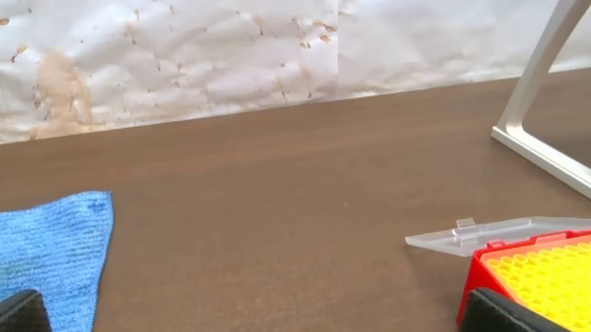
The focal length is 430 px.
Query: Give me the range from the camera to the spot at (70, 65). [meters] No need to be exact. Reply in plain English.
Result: Measured from the camera, the spot at (70, 65) is 0.52 m away.
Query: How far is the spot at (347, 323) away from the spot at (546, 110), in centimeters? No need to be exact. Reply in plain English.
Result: As the crow flies, the spot at (347, 323) to the spot at (546, 110) is 48 cm.
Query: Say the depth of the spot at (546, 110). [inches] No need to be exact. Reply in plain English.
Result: Measured from the camera, the spot at (546, 110) is 24 in away.
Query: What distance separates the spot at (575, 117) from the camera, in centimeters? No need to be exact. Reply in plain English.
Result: The camera is separated from the spot at (575, 117) by 60 cm.
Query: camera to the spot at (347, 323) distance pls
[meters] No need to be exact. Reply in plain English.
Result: Looking through the camera, the spot at (347, 323) is about 0.31 m away.
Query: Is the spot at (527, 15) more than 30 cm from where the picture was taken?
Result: yes
